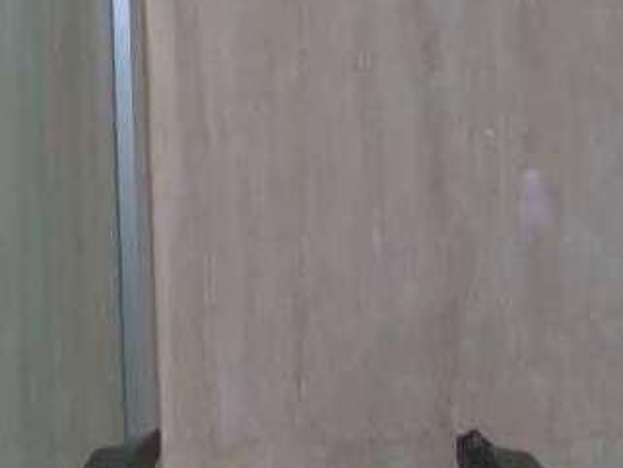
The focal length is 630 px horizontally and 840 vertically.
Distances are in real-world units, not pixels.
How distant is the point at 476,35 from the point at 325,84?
188 mm

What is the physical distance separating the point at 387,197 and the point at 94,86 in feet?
1.218

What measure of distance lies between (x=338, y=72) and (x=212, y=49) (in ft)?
0.553

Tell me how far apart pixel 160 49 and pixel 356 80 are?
0.856 ft

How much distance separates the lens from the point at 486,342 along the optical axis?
741 millimetres

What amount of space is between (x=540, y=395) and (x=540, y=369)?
22mm

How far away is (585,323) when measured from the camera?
2.380 feet

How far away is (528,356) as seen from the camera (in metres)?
0.732

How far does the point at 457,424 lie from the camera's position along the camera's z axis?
0.739 meters

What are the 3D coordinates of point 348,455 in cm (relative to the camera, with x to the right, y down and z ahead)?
(4.3, 20.2, 75.6)

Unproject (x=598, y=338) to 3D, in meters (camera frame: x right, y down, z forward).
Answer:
(0.325, 0.091, 0.722)

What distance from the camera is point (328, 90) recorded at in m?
0.794

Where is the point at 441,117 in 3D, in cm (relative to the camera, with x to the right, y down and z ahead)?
(15.5, -10.4, 76.9)

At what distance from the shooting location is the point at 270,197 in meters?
0.796

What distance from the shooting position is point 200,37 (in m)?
0.826

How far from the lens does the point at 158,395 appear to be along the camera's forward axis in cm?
78.2

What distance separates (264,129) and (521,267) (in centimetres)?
33.6

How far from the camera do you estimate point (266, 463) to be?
77.1cm
